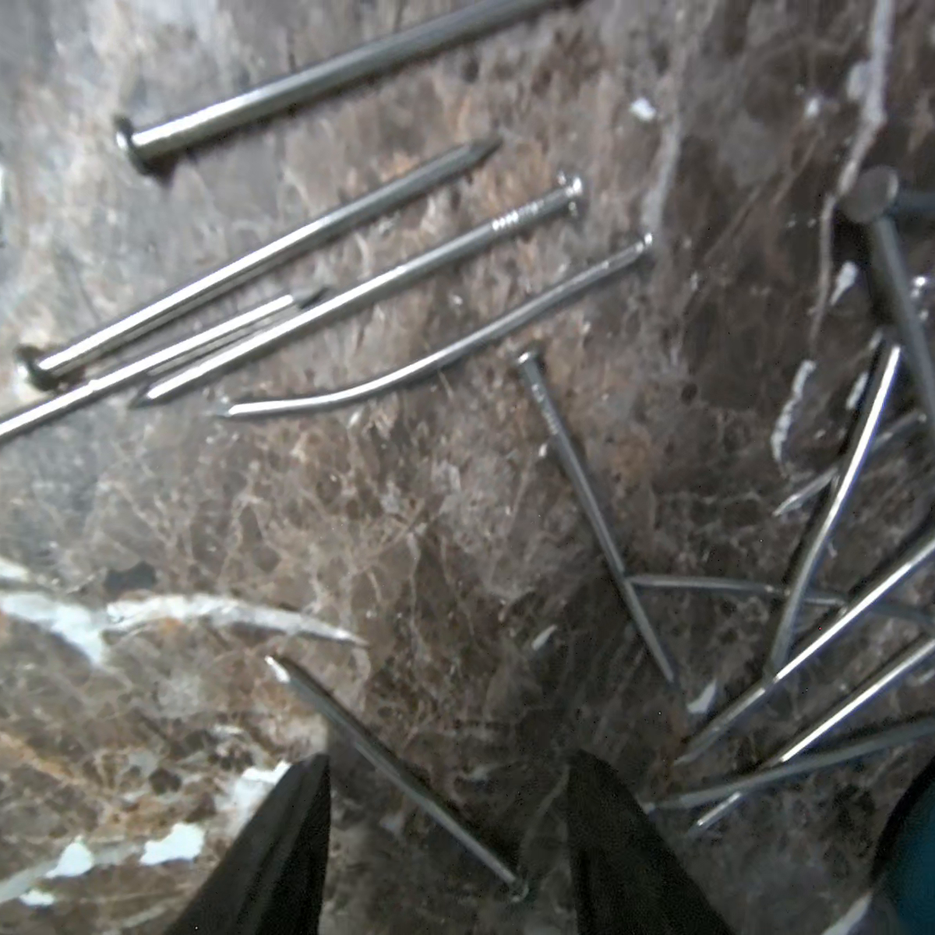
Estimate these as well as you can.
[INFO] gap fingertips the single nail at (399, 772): 1.6 cm
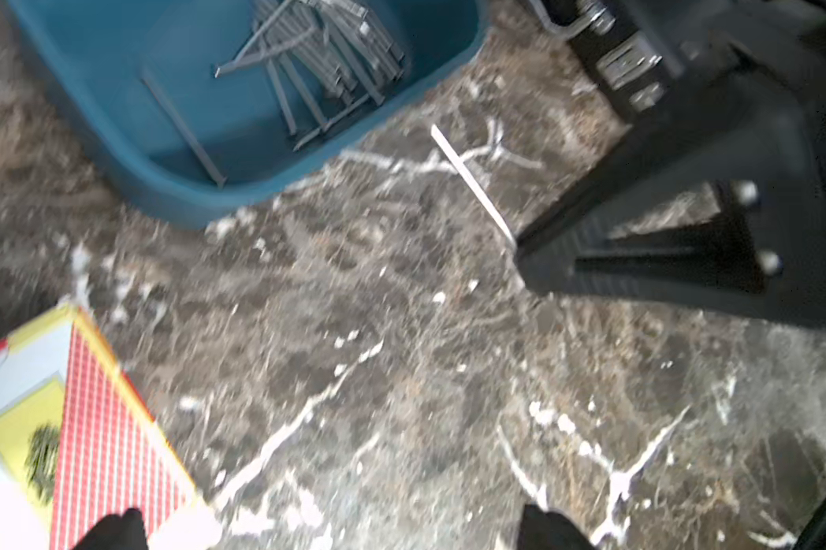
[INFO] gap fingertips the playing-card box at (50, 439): 14.7 cm
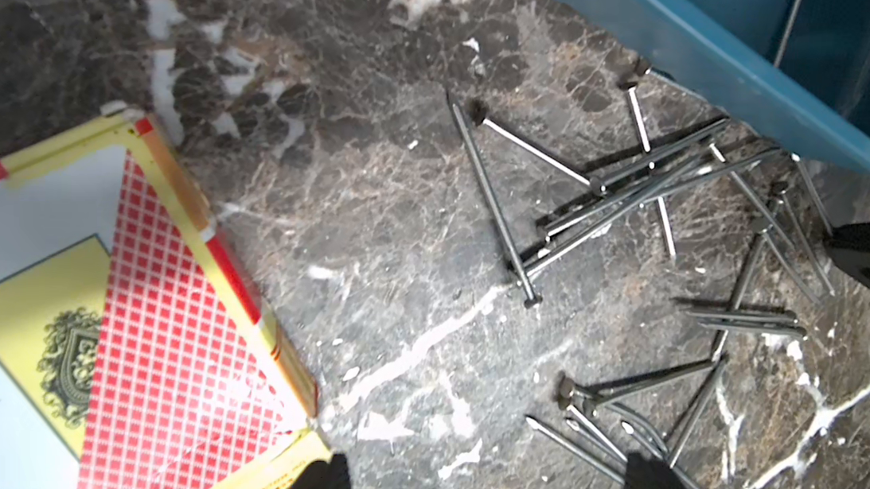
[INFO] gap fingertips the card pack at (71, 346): 10.1 cm
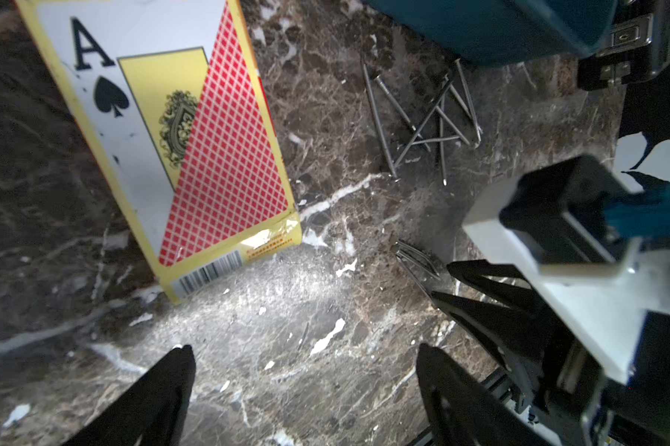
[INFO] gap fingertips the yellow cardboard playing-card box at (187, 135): 9.1 cm
